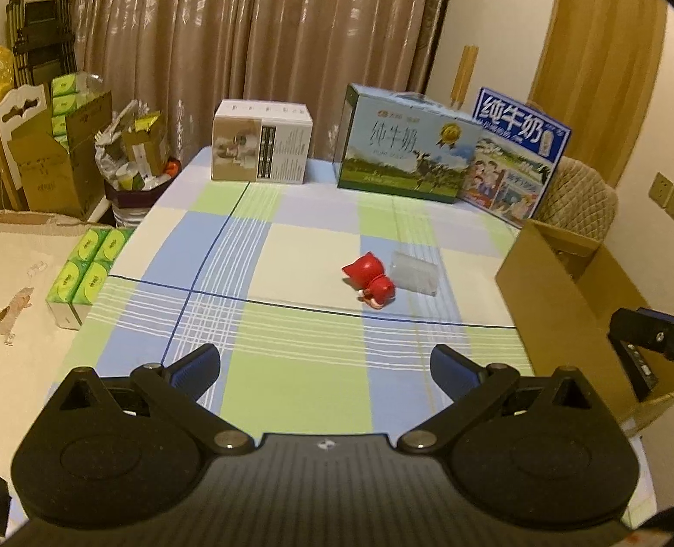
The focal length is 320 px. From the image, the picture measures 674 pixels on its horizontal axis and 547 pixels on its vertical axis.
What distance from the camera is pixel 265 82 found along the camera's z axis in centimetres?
127.1

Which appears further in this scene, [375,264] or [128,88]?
[128,88]

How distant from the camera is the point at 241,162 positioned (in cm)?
55.8

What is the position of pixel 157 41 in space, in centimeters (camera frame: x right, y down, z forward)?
(-83.0, -108.8, 103.6)

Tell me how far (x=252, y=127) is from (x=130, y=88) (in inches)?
49.89

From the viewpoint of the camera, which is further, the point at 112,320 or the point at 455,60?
the point at 455,60

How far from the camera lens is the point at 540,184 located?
60.5 centimetres

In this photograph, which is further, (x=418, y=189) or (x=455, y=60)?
(x=455, y=60)

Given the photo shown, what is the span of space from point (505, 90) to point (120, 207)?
4.179 ft

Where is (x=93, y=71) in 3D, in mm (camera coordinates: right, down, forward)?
(-1250, -1047, 1057)

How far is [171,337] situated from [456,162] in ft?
2.004

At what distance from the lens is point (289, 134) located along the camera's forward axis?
1.774ft

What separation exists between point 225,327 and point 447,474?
1.084 feet

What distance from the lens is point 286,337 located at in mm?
356

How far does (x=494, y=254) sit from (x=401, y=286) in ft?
0.836

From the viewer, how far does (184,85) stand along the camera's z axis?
1216 millimetres

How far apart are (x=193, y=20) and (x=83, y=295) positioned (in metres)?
1.296

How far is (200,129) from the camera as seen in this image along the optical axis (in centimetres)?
138.6

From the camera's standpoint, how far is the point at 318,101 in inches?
54.37

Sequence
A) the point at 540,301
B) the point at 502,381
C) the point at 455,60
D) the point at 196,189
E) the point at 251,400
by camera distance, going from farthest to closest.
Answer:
the point at 455,60
the point at 196,189
the point at 540,301
the point at 251,400
the point at 502,381

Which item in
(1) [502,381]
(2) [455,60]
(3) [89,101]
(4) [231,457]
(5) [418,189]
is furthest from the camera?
(2) [455,60]

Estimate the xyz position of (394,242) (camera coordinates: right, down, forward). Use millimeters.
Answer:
(97, -52, 537)

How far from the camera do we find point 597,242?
45.1cm
